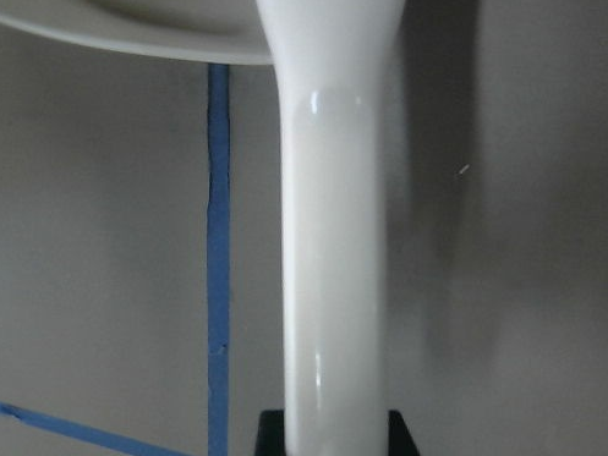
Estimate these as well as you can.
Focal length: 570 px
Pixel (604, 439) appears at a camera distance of 0.207 m.
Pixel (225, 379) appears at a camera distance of 0.250 m.
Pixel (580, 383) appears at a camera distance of 0.203 m.
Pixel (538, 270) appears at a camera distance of 0.195 m.
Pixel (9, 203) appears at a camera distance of 0.257 m.
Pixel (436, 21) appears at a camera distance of 0.182 m.
